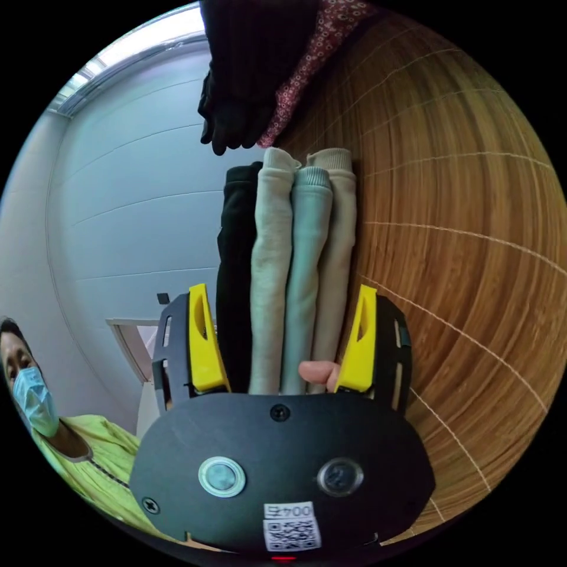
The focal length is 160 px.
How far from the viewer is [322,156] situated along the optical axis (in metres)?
0.133

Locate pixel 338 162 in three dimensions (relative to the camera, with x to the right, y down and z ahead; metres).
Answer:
(0.051, -0.122, 0.126)

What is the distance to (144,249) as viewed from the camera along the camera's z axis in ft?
3.260

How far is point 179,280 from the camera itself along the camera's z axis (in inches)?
45.93

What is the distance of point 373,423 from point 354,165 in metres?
0.202

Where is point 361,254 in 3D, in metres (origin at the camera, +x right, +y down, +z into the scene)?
(0.076, -0.035, 0.153)

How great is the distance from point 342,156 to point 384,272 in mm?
118

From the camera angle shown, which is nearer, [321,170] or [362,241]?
[321,170]

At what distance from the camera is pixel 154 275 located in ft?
3.585

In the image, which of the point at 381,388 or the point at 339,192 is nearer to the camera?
the point at 381,388

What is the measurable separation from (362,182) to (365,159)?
24 millimetres

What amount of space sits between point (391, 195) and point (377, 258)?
5.7 cm

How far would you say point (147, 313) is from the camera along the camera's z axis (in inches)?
46.66

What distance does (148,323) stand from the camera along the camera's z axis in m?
1.220

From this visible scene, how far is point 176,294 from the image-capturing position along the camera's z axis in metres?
1.199

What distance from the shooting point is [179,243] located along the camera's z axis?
3.481 feet

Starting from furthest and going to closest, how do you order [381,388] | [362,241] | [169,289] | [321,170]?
[169,289], [362,241], [321,170], [381,388]

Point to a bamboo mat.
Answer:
[449,248]
